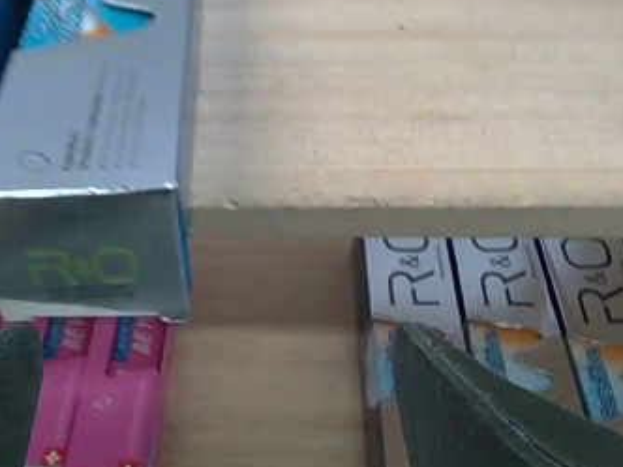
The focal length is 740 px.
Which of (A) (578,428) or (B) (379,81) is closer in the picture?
(A) (578,428)

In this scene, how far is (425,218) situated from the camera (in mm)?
211

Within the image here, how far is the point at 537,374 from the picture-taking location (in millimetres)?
373

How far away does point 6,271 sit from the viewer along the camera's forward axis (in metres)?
0.16

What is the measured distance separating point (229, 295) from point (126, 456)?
0.13 meters

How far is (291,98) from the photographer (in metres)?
0.24

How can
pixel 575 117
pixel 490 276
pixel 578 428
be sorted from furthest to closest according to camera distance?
1. pixel 490 276
2. pixel 575 117
3. pixel 578 428

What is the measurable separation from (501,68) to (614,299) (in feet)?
0.67

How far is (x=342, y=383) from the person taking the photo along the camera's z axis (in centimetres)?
41.3

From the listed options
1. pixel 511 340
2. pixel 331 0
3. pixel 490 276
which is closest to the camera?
pixel 331 0

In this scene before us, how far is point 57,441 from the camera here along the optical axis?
13.66 inches

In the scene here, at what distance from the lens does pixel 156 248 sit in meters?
0.16

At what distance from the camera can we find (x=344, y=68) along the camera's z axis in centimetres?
24.7

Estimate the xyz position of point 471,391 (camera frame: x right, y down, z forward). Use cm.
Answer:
(2.2, 2.2, 10.5)

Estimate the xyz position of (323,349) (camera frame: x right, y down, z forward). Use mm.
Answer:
(6, 67, 427)

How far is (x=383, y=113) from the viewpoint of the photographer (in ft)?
0.76

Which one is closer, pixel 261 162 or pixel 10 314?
pixel 10 314

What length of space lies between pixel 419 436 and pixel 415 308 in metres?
0.27

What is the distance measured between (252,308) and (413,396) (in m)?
0.32

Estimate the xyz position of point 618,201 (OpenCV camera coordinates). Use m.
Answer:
(0.083, -0.009, 0.209)

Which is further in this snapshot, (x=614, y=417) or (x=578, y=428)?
(x=614, y=417)

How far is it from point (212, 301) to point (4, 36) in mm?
264
